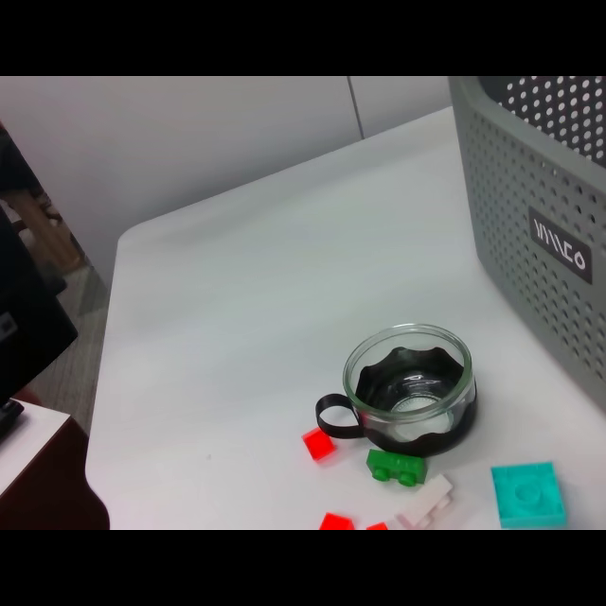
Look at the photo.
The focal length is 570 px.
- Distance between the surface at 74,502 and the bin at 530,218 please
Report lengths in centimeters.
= 74.7
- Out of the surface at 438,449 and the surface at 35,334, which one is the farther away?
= surface at 35,334
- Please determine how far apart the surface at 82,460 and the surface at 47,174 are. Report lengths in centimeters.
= 39.6
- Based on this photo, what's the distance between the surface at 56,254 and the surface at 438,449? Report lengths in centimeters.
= 239.6
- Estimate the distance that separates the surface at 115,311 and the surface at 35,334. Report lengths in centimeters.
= 22.4
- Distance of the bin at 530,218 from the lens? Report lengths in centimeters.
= 30.7
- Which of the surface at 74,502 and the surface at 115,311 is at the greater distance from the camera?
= surface at 74,502
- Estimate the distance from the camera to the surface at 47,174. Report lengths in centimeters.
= 71.7
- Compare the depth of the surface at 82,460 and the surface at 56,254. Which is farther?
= surface at 56,254
